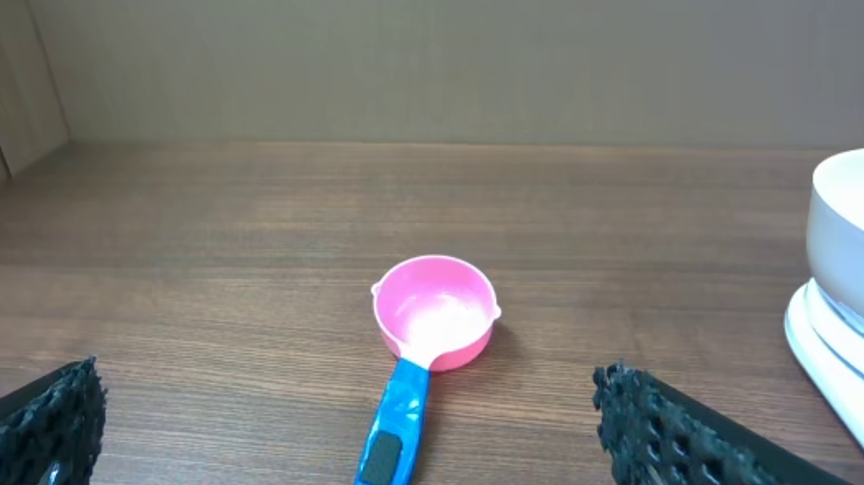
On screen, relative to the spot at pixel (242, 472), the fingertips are higher.
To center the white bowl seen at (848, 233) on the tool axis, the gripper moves 9.3 inches right and 2.1 inches down.
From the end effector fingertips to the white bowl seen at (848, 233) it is 11.3 inches.
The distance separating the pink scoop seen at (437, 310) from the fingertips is 10.3 inches.
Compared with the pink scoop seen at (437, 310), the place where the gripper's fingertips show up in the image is lower.
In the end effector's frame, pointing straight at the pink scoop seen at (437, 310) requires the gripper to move down.
